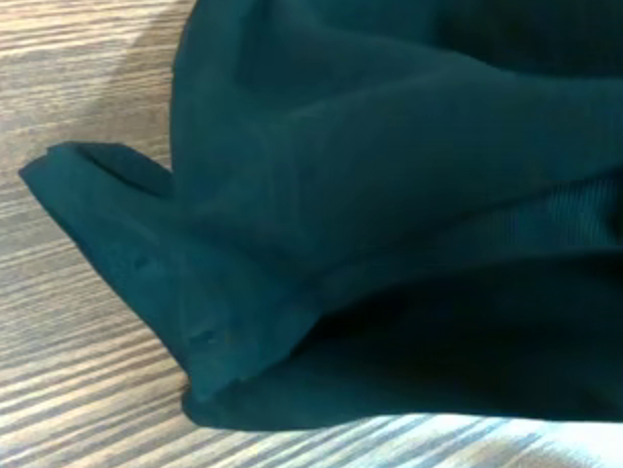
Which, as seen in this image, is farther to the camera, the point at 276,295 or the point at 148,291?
the point at 148,291

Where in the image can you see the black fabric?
[528, 201]

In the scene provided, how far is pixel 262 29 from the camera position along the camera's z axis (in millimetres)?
301

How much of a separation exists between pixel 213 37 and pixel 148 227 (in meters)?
0.10

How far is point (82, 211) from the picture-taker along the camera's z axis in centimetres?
26.9

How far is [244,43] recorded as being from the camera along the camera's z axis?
0.989ft

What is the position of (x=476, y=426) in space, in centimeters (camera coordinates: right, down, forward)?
(9.2, 10.7, 36.8)

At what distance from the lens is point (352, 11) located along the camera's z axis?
1.072ft

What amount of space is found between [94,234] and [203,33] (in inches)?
4.21

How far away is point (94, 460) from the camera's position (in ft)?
0.89

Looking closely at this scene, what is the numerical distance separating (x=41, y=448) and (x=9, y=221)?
9.1cm

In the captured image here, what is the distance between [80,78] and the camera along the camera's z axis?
289 mm

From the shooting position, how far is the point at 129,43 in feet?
0.99

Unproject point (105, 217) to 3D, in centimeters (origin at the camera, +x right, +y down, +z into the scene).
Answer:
(-8.3, -0.7, 26.7)

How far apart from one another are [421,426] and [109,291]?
0.580 ft

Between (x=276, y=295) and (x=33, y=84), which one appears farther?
(x=33, y=84)

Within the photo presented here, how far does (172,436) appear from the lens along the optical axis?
0.29 metres

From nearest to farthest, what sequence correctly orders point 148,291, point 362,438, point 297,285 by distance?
point 297,285 < point 148,291 < point 362,438
